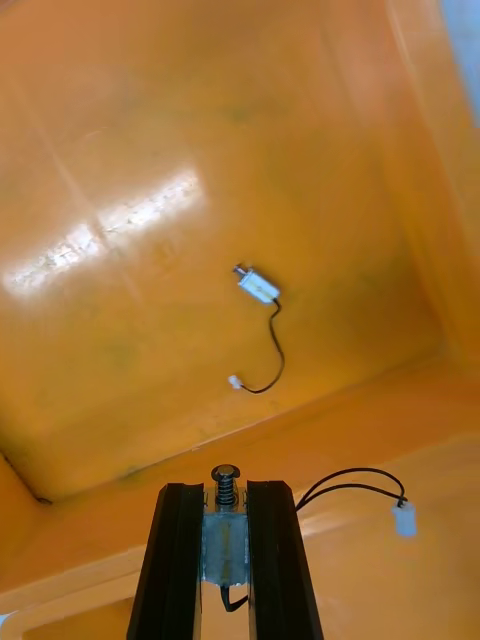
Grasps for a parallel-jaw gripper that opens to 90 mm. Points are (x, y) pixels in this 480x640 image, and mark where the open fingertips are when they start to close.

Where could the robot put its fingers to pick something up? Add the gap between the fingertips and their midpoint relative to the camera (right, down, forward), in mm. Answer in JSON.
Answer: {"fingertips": [[241, 307], [276, 262]], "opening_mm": 33, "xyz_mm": [16, -14, 225]}

